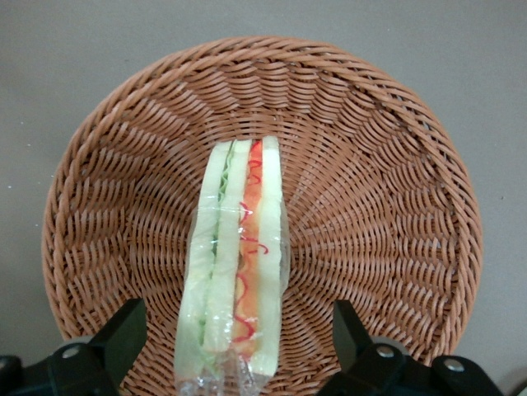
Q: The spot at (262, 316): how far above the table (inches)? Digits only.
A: 4.5
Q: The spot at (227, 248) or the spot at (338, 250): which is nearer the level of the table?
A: spot at (338, 250)
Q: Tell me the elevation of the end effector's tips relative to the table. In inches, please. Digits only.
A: 4.1
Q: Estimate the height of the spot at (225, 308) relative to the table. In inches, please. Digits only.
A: 4.5
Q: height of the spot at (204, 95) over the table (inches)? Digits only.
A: 1.2
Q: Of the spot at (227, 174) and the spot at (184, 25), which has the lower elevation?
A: spot at (184, 25)
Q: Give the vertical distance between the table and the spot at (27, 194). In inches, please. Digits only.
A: 0.0
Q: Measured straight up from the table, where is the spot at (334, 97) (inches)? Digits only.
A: 1.5
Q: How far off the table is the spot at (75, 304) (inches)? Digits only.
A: 1.9
